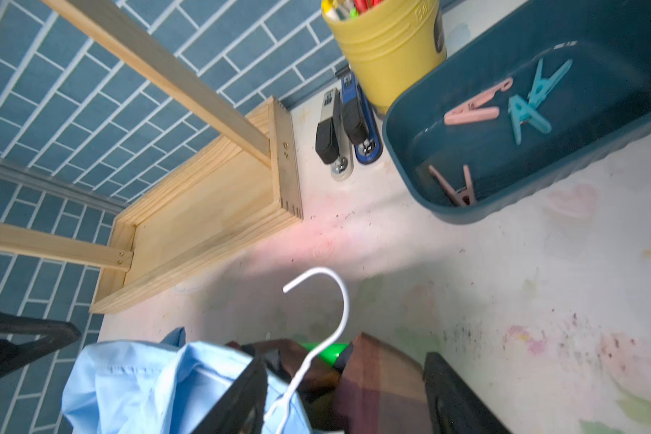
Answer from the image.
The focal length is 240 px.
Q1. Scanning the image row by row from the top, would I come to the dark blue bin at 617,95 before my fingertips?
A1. yes

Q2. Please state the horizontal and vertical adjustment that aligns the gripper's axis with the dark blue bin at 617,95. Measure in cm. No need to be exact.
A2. 27 right, 9 up

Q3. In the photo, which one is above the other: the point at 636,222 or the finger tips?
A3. the point at 636,222

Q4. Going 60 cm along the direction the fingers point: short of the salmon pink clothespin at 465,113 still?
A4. no

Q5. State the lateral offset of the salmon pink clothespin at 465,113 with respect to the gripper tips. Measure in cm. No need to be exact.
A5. 15 right

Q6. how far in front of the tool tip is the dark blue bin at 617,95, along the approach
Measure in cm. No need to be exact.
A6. 21

